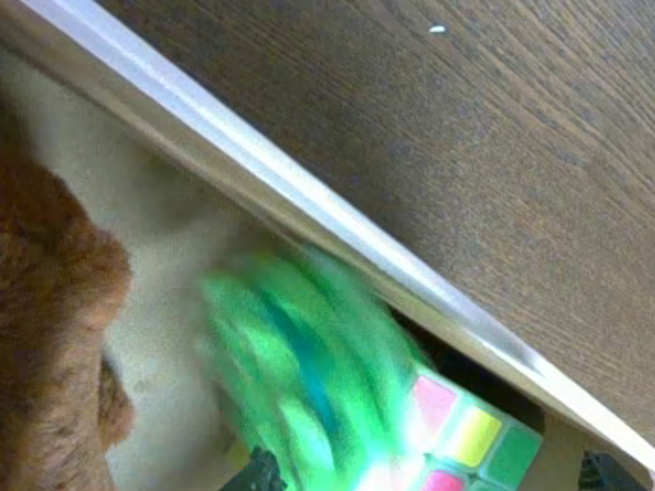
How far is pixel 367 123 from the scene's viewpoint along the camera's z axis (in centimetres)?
18.9

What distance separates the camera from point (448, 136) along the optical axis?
0.20m

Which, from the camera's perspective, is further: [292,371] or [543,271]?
[543,271]

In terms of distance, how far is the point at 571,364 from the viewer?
9.93 inches

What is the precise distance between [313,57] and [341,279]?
68mm

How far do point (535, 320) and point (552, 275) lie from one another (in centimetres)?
2.0

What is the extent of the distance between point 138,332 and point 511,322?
13.7cm

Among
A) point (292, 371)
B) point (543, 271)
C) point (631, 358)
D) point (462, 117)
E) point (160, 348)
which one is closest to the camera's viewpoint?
point (292, 371)

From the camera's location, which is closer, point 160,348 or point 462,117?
point 160,348

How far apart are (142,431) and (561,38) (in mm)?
190

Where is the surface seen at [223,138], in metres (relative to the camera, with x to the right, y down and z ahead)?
(-0.012, -0.012, 0.073)

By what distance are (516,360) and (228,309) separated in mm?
76

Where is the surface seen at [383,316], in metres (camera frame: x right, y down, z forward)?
(0.014, 0.017, 0.145)

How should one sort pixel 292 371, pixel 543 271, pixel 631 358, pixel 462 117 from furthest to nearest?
1. pixel 631 358
2. pixel 543 271
3. pixel 462 117
4. pixel 292 371

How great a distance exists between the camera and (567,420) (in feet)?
0.53

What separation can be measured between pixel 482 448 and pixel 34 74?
0.462 feet

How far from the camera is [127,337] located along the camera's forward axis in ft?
0.56

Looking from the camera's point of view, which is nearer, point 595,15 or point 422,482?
point 422,482

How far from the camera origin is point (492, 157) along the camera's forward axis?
0.21 m

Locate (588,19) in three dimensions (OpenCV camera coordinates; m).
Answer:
(0.097, -0.085, 0.219)

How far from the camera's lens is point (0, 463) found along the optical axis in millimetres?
92

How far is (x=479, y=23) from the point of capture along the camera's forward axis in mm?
199

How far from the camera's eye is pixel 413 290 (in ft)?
0.29
